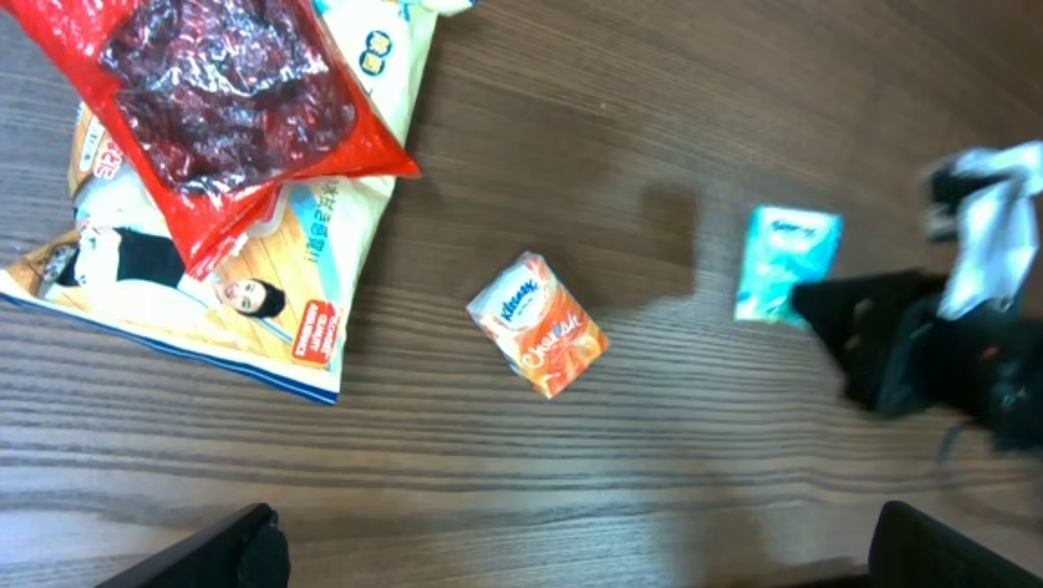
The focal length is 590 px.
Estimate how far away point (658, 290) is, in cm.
40.2
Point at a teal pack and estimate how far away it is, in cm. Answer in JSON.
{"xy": [792, 236], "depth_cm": 40.1}
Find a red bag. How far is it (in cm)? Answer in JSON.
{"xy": [214, 82], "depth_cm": 22.3}
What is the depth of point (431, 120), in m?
0.32
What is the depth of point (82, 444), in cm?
27.1
